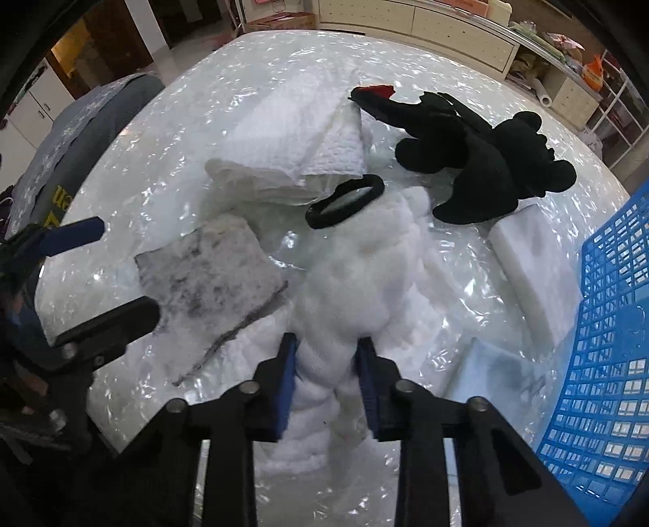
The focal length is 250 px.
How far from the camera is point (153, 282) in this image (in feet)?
0.48

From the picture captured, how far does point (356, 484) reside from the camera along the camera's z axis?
105 mm

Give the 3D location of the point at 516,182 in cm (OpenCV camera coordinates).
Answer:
(12.5, -6.1, 11.9)

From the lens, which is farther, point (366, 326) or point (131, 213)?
point (131, 213)

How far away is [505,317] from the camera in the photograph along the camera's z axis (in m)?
0.13

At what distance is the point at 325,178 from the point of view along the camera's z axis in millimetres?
135

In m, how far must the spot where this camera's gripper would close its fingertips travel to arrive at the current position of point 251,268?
0.06

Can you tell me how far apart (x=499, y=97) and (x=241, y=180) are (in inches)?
13.06

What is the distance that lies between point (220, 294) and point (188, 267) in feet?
0.11

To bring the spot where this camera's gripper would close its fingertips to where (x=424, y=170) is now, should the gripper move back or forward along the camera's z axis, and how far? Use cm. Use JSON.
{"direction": "forward", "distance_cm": 2.3}

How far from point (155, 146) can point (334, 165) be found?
0.21 metres

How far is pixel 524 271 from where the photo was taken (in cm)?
11.6

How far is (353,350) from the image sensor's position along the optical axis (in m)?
0.11

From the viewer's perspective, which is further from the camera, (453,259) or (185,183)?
(185,183)

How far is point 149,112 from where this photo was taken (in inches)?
8.56

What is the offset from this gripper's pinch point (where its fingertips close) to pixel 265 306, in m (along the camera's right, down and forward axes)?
(-0.036, -0.019, 0.009)

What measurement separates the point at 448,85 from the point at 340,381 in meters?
0.32

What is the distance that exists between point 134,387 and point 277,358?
13.1 centimetres

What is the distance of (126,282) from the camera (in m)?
0.15

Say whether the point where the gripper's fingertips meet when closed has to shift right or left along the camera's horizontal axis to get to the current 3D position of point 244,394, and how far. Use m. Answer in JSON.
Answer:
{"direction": "left", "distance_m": 0.028}

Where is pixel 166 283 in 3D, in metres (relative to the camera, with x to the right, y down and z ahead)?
(-0.109, 0.005, 0.145)

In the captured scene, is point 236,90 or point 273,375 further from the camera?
point 236,90

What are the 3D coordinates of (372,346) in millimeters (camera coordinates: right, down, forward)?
(20, 31, 102)

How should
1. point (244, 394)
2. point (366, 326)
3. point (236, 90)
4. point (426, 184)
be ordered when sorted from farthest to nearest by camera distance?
1. point (236, 90)
2. point (426, 184)
3. point (366, 326)
4. point (244, 394)

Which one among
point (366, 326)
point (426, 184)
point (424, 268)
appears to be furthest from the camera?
point (426, 184)

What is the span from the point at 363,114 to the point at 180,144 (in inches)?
6.84

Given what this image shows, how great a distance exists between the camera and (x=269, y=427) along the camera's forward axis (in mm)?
62
